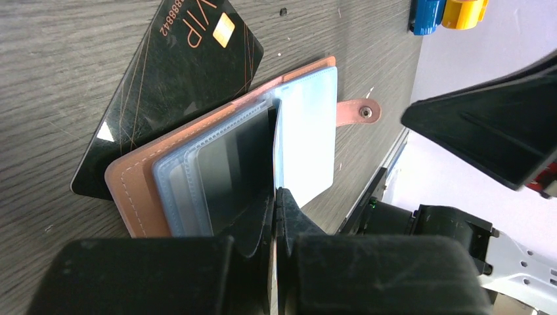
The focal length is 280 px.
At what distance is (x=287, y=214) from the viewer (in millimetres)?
101

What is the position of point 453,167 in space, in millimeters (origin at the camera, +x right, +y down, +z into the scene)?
(384, 19, 617)

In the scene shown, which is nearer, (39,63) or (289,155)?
(39,63)

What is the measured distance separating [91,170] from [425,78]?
0.596 m

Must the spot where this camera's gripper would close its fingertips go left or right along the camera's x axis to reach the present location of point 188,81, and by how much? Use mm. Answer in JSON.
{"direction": "left", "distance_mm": 30}

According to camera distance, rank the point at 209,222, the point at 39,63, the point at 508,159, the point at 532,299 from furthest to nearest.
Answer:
the point at 532,299
the point at 508,159
the point at 209,222
the point at 39,63

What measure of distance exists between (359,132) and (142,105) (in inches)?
10.25

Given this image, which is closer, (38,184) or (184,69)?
(38,184)

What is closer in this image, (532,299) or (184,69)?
(184,69)

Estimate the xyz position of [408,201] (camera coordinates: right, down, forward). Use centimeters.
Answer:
(33.2, 11.1, 72.1)

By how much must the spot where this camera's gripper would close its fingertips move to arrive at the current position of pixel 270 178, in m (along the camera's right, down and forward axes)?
(-0.001, -0.007, 0.007)

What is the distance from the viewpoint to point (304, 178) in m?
0.196

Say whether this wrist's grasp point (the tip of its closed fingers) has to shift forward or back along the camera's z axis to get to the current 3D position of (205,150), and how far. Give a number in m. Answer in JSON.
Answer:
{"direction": "back", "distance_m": 0.040}

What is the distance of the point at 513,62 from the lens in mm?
469

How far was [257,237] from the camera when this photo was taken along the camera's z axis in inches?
3.16

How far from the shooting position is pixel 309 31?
170 millimetres

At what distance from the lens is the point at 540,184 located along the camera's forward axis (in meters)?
0.163

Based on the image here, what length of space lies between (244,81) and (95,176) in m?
0.073

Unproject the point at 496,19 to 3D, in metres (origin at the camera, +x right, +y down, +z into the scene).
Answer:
(0.353, -0.224, 0.453)

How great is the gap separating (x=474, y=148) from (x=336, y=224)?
0.610 feet

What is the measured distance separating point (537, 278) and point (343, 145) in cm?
26.0

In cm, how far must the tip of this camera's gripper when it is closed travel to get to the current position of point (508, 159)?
14.5

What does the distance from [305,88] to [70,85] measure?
0.119 metres

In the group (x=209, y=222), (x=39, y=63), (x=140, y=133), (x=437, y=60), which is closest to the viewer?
(x=39, y=63)

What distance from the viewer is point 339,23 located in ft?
0.664

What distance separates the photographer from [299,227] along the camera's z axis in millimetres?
90

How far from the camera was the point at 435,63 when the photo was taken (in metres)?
0.525
